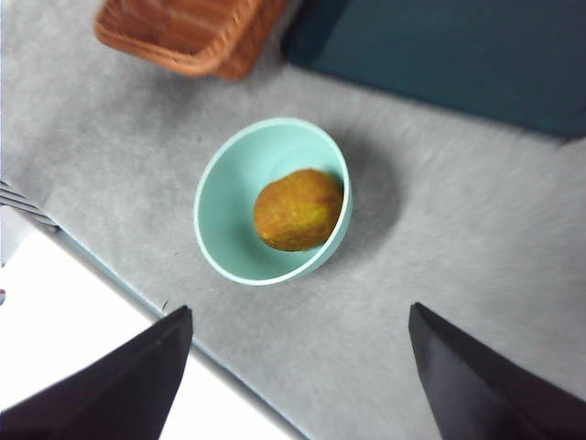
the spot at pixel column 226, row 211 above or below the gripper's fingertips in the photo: above
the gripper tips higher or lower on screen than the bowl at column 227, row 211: lower
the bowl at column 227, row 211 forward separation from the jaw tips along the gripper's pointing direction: 207 mm
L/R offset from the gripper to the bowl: left: 59 mm
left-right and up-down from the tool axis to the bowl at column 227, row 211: left: 59 mm, then down: 42 mm
